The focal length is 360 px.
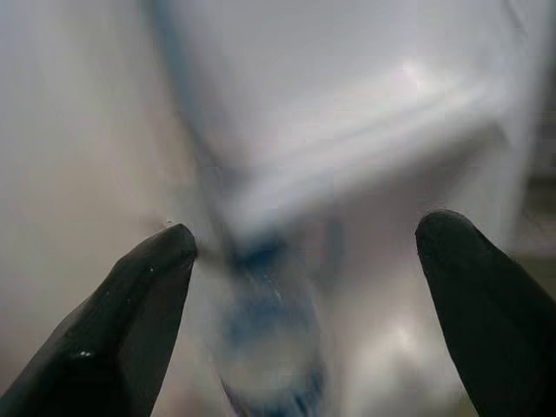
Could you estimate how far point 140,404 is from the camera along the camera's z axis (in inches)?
2.65

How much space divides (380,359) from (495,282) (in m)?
0.232

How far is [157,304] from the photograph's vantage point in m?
0.073

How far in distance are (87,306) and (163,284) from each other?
0.016m

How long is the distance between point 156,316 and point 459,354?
0.222 ft

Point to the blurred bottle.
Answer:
(271, 348)

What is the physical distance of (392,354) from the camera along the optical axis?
0.277m

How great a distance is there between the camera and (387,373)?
0.279 metres

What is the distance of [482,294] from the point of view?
69mm

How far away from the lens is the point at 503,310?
6.4 centimetres

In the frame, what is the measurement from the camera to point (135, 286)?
0.226ft

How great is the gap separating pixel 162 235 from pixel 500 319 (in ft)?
0.256

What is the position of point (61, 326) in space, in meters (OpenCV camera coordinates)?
(-0.040, 0.021, 0.063)

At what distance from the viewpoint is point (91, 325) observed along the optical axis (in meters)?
0.061

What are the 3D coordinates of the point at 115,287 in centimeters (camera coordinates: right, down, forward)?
(-3.2, 1.5, 6.8)
